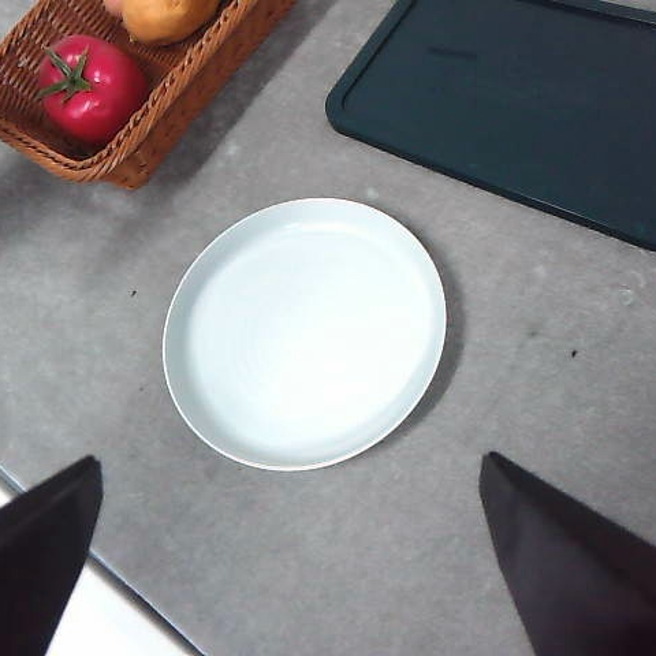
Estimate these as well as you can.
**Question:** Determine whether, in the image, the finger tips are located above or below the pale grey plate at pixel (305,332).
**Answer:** below

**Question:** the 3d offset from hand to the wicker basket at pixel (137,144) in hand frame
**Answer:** 11.0 cm to the left / 3.4 cm up / 35.4 cm forward

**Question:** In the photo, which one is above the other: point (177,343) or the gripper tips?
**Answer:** point (177,343)

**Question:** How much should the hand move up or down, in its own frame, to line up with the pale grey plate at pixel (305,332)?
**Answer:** 7.8 cm down

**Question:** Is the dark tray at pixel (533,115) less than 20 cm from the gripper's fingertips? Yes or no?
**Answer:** no

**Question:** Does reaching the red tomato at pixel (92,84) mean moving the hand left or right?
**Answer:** left

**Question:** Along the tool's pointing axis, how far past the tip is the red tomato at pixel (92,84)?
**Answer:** 38.4 cm

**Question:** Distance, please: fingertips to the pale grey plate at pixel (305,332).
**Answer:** 28.2 cm

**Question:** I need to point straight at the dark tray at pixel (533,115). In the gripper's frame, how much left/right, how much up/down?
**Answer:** 16.2 cm to the right / 5.4 cm up

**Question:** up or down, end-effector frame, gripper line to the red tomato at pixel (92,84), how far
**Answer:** 7.3 cm up

